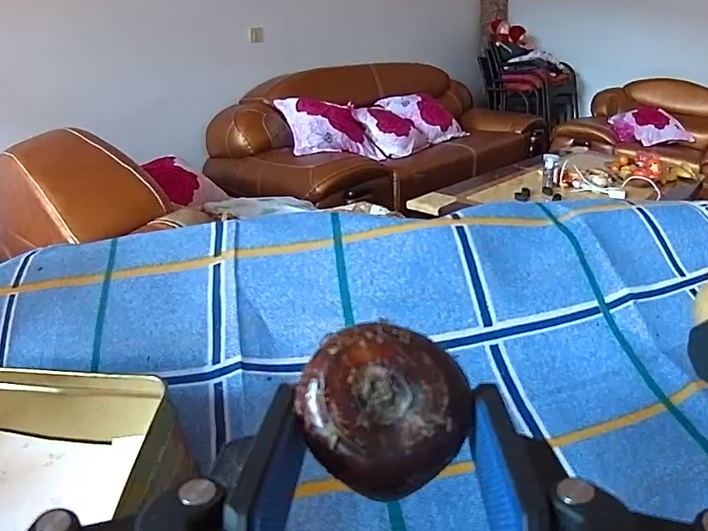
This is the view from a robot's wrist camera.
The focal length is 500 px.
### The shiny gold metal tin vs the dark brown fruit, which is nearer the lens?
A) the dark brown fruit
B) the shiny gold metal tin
A

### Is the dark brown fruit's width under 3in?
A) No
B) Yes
B

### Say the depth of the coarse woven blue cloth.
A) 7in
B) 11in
B

